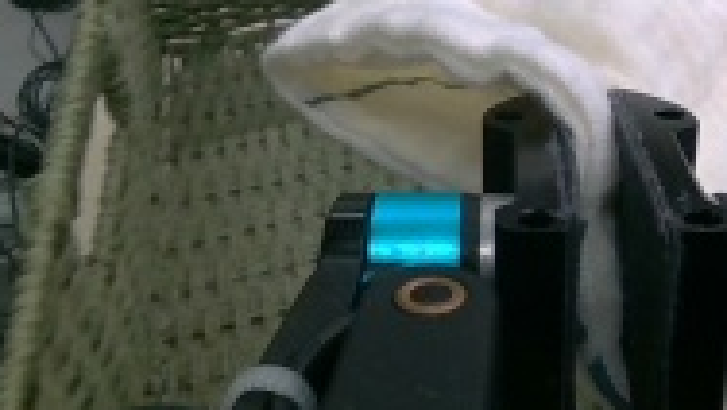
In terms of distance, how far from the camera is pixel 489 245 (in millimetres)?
83

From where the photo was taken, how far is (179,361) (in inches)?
12.40

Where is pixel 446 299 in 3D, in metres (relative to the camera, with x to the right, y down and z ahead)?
(0.007, 0.008, 0.072)

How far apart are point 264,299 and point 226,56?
173 millimetres

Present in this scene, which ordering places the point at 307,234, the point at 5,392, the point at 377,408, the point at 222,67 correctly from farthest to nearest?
the point at 222,67
the point at 307,234
the point at 5,392
the point at 377,408

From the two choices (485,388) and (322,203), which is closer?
(485,388)

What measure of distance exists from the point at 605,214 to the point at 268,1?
1.251 feet

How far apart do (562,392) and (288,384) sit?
1.13 inches

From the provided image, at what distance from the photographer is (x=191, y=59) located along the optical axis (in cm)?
45.7

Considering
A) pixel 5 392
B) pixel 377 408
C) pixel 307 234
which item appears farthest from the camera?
pixel 307 234

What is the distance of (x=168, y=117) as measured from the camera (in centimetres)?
42.6

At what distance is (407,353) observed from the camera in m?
0.065

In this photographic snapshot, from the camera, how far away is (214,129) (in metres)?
0.414

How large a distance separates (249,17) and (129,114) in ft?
0.493

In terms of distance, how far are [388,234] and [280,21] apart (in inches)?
15.39

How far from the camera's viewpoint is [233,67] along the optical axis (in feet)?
1.474

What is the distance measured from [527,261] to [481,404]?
22mm

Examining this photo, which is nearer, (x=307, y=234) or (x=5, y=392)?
(x=5, y=392)

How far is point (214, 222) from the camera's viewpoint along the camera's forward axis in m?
0.367

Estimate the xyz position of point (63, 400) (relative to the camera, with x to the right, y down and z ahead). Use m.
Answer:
(-0.066, 0.043, 0.205)

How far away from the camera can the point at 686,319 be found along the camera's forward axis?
76 mm

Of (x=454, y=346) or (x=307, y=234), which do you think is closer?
(x=454, y=346)

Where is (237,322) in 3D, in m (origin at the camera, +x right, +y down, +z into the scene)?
(-0.045, 0.043, 0.327)
